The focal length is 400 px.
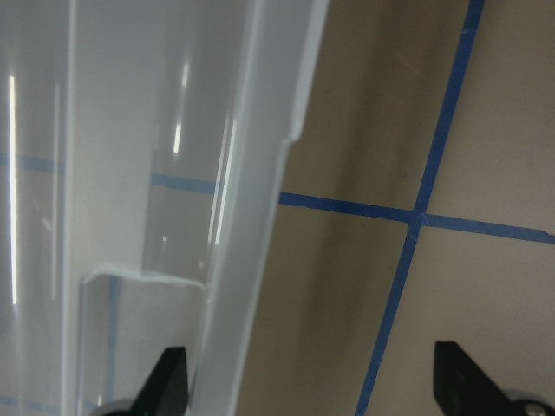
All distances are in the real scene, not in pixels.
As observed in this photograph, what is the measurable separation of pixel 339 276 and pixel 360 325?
0.052m

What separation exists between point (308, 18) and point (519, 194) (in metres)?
0.204

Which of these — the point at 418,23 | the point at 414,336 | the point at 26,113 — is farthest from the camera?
the point at 414,336

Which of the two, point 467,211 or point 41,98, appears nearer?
point 41,98

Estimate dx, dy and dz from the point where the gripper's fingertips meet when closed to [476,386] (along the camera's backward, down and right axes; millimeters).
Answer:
(44, -7, 45)

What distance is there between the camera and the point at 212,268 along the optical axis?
0.329 metres

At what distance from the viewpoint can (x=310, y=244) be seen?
12.66 inches

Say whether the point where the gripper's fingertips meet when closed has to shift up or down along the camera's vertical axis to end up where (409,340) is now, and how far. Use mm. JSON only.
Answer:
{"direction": "down", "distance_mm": 58}

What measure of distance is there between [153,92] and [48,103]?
77 mm

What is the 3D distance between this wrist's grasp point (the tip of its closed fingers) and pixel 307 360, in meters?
0.215

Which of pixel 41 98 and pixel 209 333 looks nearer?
pixel 41 98

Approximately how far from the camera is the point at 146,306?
34.2 cm

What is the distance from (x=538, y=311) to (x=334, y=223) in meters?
0.195

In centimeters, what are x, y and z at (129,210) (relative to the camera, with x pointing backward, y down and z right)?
(-31.3, 0.4, -11.9)

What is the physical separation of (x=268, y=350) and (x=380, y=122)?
0.711 feet

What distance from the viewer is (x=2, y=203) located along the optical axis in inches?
12.23

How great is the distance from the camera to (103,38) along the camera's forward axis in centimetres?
27.1

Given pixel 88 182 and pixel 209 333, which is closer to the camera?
pixel 88 182

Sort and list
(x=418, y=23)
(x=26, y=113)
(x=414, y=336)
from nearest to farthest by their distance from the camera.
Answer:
1. (x=418, y=23)
2. (x=26, y=113)
3. (x=414, y=336)

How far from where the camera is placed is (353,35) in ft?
0.885

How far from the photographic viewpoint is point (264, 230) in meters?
0.318

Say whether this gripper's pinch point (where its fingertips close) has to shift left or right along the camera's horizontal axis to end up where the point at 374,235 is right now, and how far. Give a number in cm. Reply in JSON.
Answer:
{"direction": "right", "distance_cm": 6.2}

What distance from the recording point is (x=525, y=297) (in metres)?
0.335

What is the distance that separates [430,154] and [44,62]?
0.925ft

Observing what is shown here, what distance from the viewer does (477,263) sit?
325 mm

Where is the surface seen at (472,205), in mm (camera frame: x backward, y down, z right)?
(-309, 0, 146)

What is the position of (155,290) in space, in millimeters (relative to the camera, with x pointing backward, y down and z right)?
(-337, 72, -107)
